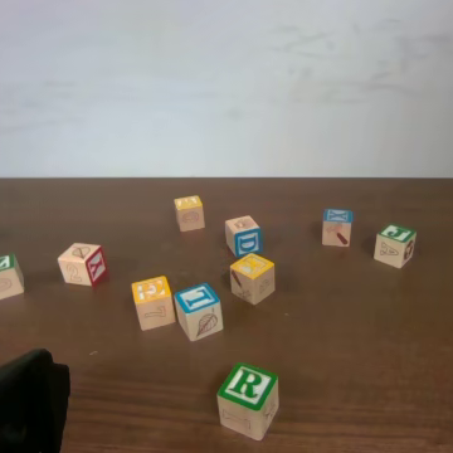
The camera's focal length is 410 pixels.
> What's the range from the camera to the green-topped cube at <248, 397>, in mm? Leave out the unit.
252
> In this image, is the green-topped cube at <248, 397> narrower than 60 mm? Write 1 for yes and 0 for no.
1
